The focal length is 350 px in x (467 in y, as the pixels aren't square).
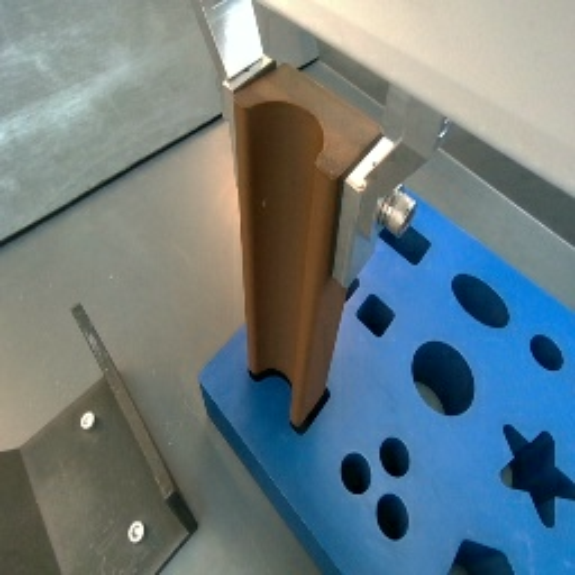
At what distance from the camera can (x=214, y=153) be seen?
16.70 inches

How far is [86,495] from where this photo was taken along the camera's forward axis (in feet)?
0.79

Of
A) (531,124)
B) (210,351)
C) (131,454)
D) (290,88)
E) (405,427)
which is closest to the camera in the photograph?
(531,124)

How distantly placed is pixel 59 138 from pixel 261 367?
1.024 ft

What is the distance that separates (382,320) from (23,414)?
11.39 inches

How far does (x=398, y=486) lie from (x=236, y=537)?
0.366 ft

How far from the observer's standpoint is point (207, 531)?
23.9 centimetres

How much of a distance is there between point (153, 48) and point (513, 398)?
448 millimetres

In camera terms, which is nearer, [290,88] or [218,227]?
[290,88]

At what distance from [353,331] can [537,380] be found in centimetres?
12.9

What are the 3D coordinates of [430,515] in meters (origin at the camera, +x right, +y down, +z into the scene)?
(0.086, 0.099, 0.201)

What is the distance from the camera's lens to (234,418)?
22.5 cm

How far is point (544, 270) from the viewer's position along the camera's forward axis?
0.35 meters

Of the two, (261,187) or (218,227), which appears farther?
(218,227)

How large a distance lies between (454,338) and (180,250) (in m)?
0.26

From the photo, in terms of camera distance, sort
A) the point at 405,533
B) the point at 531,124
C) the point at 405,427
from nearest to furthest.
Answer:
the point at 531,124 → the point at 405,533 → the point at 405,427

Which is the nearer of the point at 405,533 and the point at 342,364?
the point at 405,533

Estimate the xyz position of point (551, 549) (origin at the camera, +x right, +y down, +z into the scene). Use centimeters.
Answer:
(15.1, 11.0, 19.4)

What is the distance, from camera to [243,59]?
12.5 centimetres

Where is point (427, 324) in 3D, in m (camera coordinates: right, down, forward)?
(0.110, 0.021, 0.261)

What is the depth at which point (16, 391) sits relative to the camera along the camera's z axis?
281 millimetres

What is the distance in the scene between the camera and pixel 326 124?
0.11m

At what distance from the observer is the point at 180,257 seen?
0.35 meters
